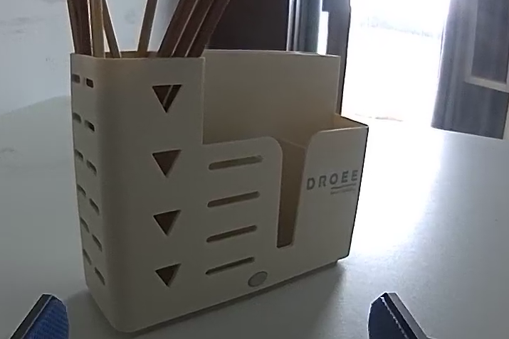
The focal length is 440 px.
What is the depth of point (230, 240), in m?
0.261
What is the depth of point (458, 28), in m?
2.658
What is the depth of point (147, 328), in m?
0.264
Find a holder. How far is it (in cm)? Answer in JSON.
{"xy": [217, 166], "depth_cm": 23.8}
